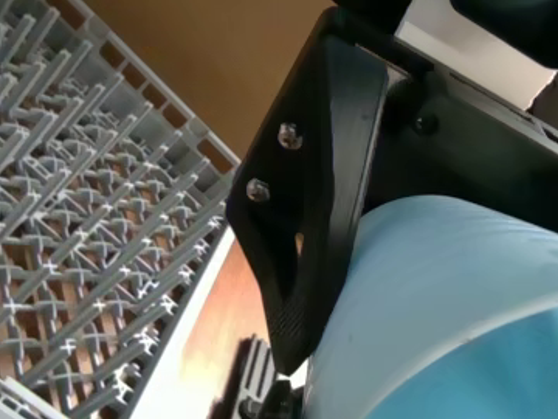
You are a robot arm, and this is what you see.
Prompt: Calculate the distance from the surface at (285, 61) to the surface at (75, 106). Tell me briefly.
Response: Roughly 30.8 cm in a straight line.

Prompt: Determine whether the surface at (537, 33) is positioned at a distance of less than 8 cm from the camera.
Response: nope

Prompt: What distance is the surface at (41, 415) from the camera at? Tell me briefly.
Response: Estimated at 37.2 cm.

